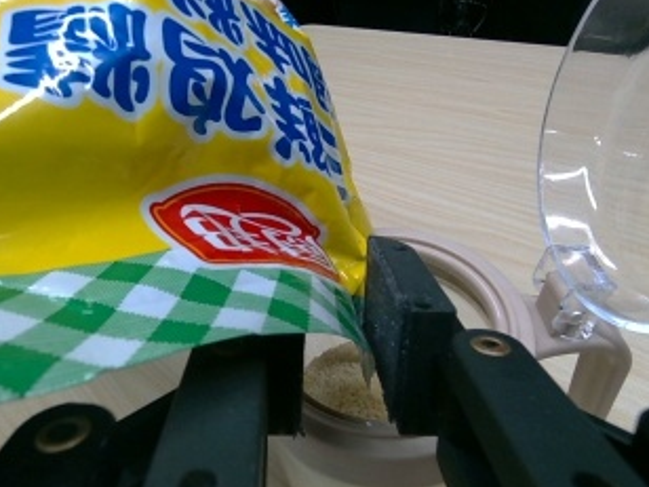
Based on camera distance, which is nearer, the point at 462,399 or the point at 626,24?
the point at 462,399

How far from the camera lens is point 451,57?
51.7cm

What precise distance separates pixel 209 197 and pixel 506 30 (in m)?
2.02

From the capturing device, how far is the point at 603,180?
0.12 meters

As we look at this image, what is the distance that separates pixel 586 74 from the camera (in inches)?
4.71

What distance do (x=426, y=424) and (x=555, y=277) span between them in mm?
63

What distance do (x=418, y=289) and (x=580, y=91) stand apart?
0.261ft

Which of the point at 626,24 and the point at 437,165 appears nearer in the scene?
the point at 626,24

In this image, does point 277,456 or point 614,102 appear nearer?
point 614,102

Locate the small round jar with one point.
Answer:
[348, 388]

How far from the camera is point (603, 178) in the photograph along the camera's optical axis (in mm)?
121

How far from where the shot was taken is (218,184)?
0.07m

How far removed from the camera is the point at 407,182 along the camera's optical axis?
1.121 feet

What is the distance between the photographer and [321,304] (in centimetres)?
7.4

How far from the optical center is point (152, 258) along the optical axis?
0.07 metres

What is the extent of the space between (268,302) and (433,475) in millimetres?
47

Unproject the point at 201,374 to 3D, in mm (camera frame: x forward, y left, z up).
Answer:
(64, 17, -18)

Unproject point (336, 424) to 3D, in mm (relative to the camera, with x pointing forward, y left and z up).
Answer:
(87, -2, -34)
